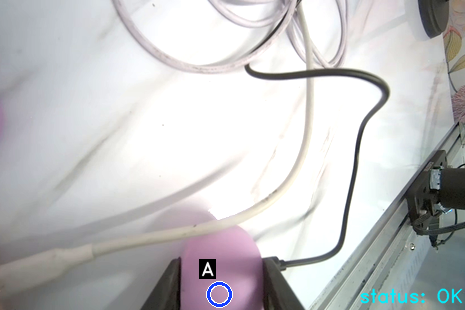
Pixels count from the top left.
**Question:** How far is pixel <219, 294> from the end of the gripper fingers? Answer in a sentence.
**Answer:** Pixel <219, 294> lies roughly 0.019 metres from the fingertips.

